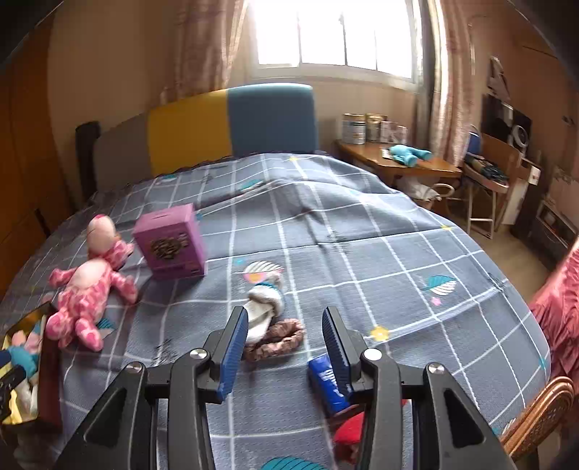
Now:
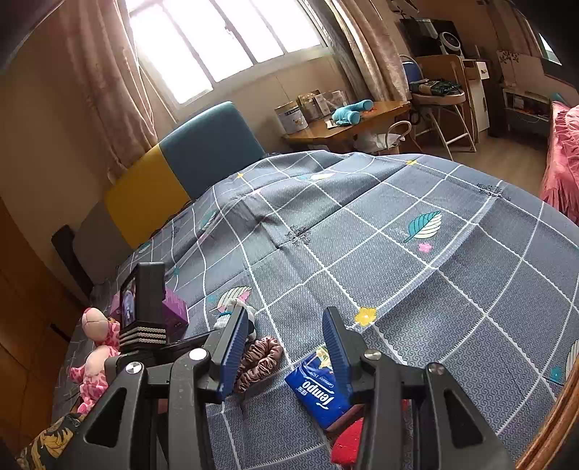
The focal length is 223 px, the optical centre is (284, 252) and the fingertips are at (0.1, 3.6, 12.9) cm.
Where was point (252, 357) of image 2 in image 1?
[276, 333]
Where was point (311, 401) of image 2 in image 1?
[329, 387]
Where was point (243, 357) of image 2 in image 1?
[267, 329]
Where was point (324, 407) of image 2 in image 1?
[340, 394]
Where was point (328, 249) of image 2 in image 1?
[361, 266]
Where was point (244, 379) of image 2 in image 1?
[263, 350]
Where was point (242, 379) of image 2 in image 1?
[262, 350]
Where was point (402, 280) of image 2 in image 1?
[413, 318]
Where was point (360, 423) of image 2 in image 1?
[362, 418]
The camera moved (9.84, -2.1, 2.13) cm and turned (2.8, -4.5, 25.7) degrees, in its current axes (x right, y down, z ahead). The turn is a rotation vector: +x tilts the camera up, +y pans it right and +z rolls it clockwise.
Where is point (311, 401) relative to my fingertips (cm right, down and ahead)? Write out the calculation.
Same point in image 1: (329, 387)
Lens distortion: too large to triangulate
Depth by eye ≈ 16.7 cm
Right of the camera ≈ 2.5 cm
Down from the camera ≈ 13.4 cm
From the fingertips = (right, down, depth) − fingertips = (2.5, 13.4, 16.7) − (0.1, 3.6, 12.9) = (2.4, 9.8, 3.8) cm
If I closed now, would that point be between the fingertips? no
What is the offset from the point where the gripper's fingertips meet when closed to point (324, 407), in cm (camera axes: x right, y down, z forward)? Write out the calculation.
Same point in image 1: (340, 394)
Lens distortion: too large to triangulate
Depth by eye ≈ 15.8 cm
Right of the camera ≈ 3.5 cm
Down from the camera ≈ 13.5 cm
From the fingertips = (right, down, depth) − fingertips = (3.5, 13.5, 15.8) − (0.1, 3.6, 12.9) = (3.4, 9.9, 2.9) cm
If I closed now, would that point be between the fingertips? no
